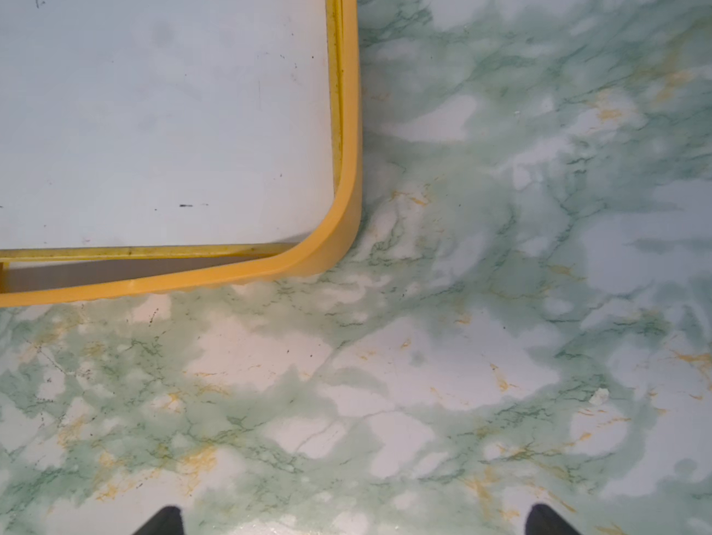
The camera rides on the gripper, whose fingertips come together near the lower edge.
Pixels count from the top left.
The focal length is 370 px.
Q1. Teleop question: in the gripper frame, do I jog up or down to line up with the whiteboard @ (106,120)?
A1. up

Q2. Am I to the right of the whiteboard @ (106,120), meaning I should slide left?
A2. yes

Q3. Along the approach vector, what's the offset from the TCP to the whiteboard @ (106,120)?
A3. roughly 14.7 centimetres

